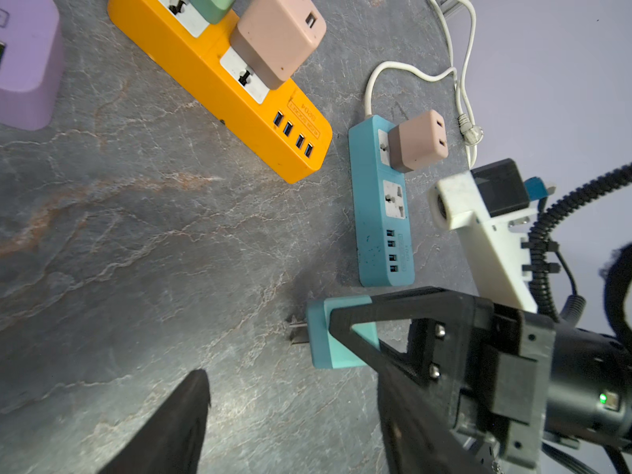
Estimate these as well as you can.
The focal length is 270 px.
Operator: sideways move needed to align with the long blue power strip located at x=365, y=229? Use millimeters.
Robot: 78 millimeters to the right, approximately.
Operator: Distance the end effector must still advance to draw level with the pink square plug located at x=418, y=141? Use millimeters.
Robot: About 192 millimeters, forward only.
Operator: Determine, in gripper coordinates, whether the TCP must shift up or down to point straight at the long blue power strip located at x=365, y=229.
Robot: It's down.
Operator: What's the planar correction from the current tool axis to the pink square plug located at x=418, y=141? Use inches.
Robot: It's 4.9 inches to the right and 1.9 inches up.
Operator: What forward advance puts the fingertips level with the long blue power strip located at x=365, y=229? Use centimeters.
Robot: Close to 17.1 centimeters.
